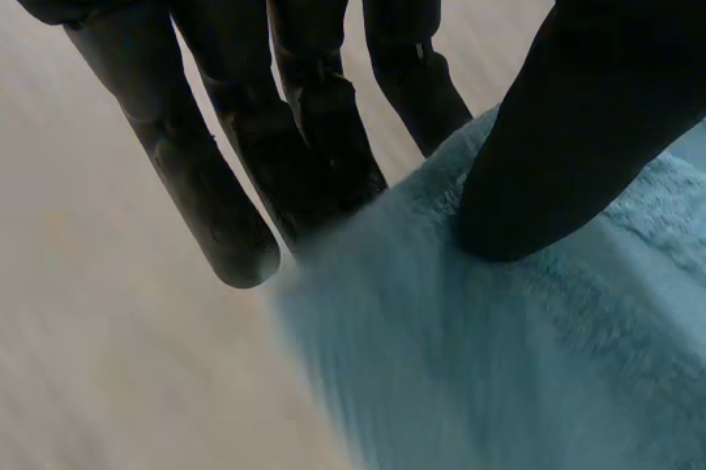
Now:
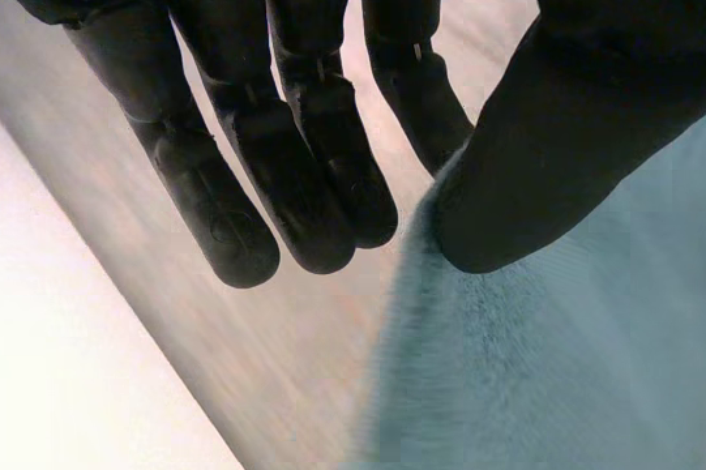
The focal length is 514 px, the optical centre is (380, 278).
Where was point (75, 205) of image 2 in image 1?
out of view
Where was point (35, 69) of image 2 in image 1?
out of view
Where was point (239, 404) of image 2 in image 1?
out of view
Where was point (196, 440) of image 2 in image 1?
out of view
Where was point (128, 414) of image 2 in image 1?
out of view
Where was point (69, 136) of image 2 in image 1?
out of view
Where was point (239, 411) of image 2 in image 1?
out of view
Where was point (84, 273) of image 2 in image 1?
out of view
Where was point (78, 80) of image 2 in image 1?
out of view
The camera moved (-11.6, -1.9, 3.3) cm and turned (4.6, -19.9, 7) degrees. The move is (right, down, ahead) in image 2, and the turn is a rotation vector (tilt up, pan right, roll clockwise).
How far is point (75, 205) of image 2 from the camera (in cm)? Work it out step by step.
In image 1: out of view, so can't triangulate
Depth by eye ~ 76.3 cm
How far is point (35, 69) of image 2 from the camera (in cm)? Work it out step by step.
In image 1: out of view, so can't triangulate
Depth by eye ~ 85.6 cm
